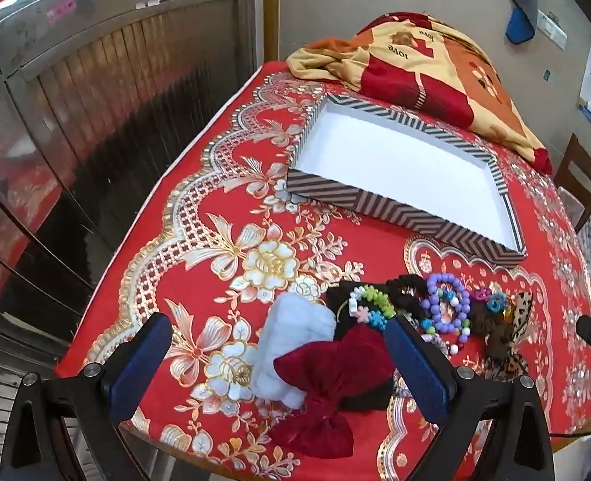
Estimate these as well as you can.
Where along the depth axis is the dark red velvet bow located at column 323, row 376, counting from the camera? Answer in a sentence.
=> The depth of the dark red velvet bow located at column 323, row 376 is 15.4 centimeters.
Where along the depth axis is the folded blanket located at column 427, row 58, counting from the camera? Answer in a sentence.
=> The depth of the folded blanket located at column 427, row 58 is 47.0 centimeters.
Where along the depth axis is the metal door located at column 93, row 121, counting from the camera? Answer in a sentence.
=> The depth of the metal door located at column 93, row 121 is 24.0 centimeters.
